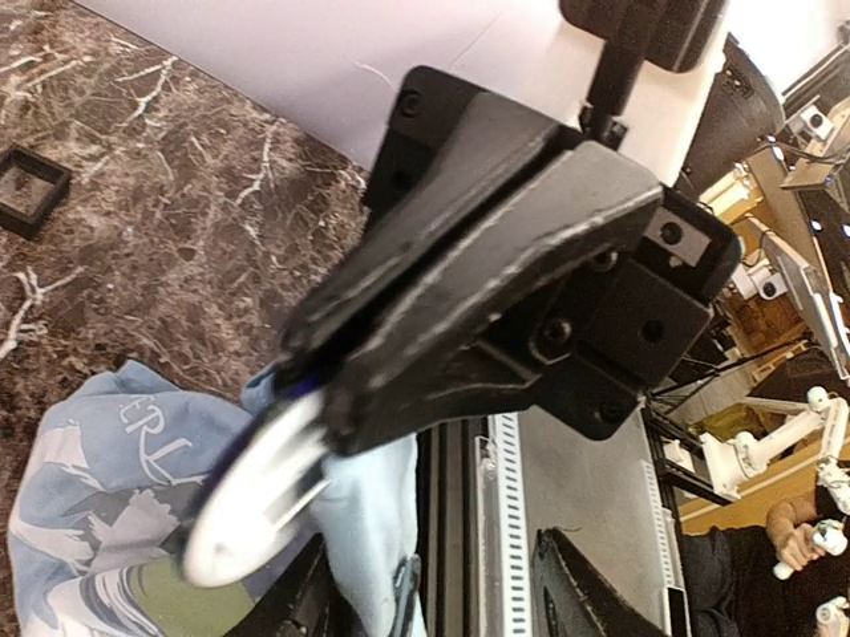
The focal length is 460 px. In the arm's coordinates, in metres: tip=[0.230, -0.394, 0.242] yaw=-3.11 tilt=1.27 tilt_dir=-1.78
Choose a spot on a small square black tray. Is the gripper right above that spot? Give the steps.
Small square black tray: pixel (57, 179)
Spot straight below the gripper: (205, 607)
Offset right in the picture ≈ -0.227 m
Offset up in the picture ≈ 0.254 m
Picture right, in the arm's axes = (cos(yaw), sin(yaw)) = (cos(-3.11), sin(-3.11)) = (-1.000, -0.032)
Picture up, in the arm's axes = (-sin(yaw), cos(yaw)) = (0.032, -1.000)
Move = offset right × picture right + offset up × picture up = -0.227 × (-1.000, -0.032) + 0.254 × (0.032, -1.000) = (0.235, -0.247) m
Goal = tip + move = (0.230, -0.394) + (0.235, -0.247) = (0.465, -0.641) m
Distance to move = √(0.235² + (-0.247)²) = 0.341 m
Lined up (within 0.02 m)? 0.341 ≥ 0.02, so no
